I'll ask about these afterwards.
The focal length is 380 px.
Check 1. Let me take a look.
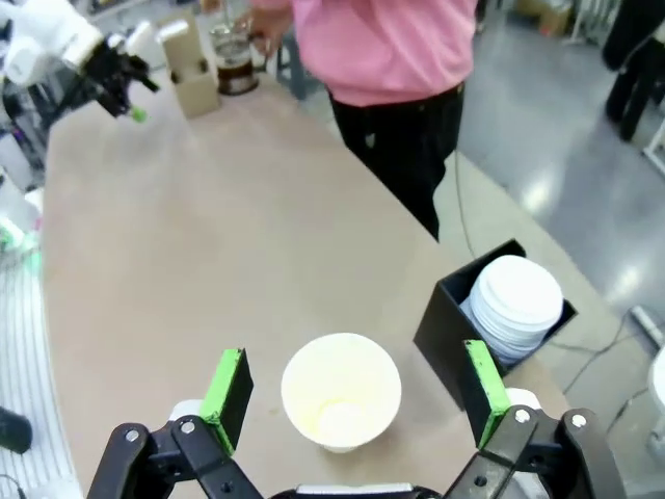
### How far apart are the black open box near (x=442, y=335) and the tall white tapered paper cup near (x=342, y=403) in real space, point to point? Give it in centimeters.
14.0cm

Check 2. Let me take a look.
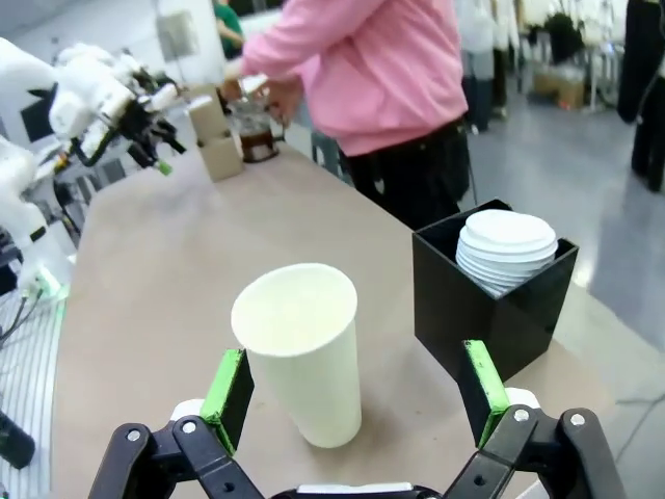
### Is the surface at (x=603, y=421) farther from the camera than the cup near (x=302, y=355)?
yes

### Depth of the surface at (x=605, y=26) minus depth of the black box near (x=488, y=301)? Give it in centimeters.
277.3cm

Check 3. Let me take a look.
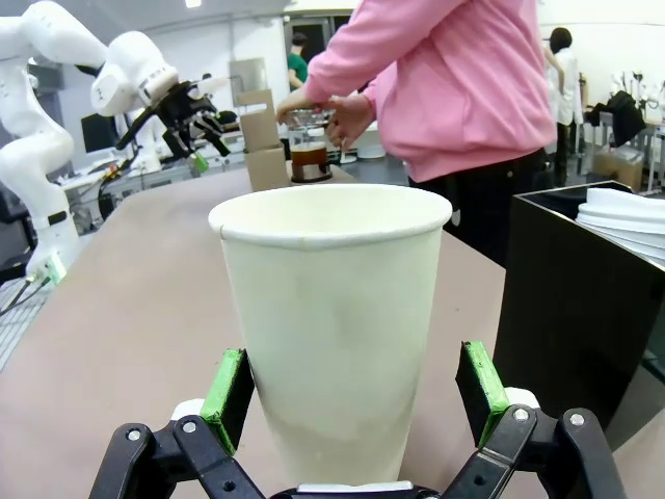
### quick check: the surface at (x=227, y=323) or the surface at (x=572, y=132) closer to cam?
the surface at (x=227, y=323)

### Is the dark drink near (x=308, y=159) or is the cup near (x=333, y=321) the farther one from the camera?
the dark drink

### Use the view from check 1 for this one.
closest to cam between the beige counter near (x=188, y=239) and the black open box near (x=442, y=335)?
the black open box

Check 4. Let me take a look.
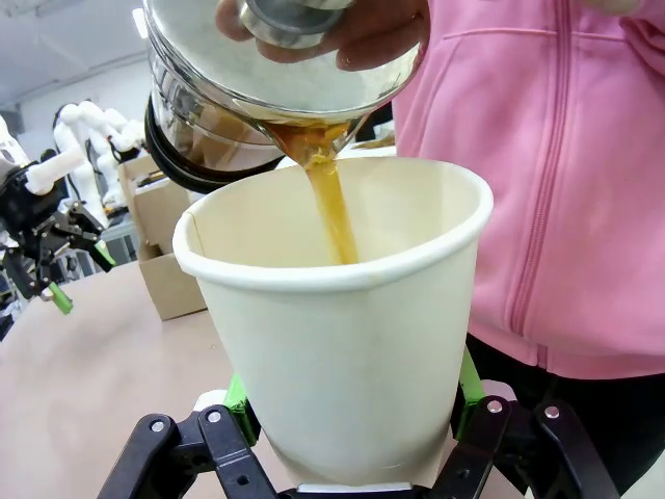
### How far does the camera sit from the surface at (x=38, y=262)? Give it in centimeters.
34.0cm

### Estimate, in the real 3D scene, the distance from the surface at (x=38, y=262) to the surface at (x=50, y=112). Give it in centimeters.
665.9cm

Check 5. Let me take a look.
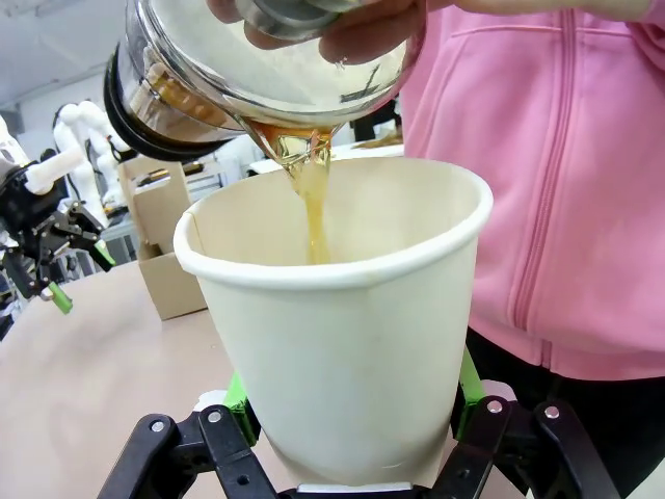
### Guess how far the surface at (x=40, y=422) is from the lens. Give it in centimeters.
30.8cm

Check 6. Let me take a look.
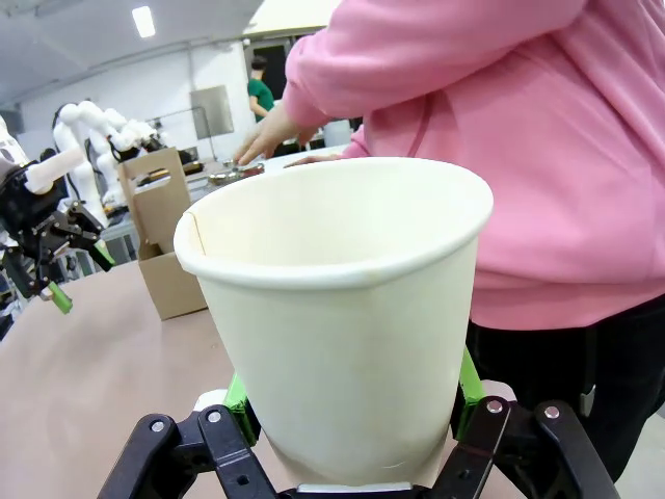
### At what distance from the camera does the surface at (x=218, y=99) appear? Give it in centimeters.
564.5cm

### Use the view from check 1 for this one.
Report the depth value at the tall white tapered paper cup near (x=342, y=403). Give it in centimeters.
41.4cm

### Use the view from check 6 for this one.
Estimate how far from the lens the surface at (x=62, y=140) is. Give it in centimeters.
158.9cm

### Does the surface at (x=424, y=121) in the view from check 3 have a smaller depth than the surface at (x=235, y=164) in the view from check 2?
yes

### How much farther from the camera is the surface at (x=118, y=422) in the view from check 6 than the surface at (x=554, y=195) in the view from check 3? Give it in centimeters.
10.5cm

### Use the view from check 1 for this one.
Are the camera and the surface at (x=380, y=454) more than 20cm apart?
yes

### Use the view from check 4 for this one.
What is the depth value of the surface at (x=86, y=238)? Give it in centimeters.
41.4cm

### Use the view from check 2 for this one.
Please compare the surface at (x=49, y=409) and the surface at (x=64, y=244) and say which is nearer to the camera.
the surface at (x=49, y=409)

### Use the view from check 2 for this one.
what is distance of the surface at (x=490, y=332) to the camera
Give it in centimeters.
27.3cm

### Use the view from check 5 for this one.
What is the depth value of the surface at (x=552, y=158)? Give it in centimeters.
19.3cm

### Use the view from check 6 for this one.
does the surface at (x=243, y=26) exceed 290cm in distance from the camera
yes

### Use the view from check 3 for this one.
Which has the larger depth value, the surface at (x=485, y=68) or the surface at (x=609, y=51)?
the surface at (x=609, y=51)

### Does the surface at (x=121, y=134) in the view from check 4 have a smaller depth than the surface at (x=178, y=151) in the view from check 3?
no

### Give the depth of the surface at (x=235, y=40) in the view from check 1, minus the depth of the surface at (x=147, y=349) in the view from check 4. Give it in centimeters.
27.4cm

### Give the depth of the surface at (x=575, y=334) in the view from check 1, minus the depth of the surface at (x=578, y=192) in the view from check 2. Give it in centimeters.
-82.5cm

